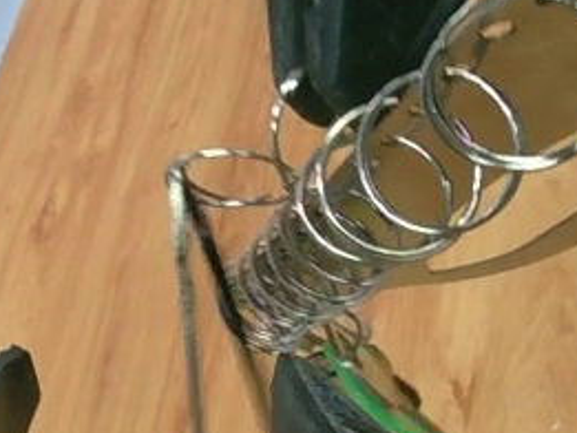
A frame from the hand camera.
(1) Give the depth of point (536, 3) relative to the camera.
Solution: Roughly 4.7 inches.
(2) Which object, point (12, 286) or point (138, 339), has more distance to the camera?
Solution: Point (12, 286).
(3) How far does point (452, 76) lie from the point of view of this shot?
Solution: Roughly 5.1 inches.
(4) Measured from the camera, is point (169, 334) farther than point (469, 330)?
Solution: Yes.
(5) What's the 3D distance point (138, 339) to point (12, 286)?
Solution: Roughly 6.1 inches.
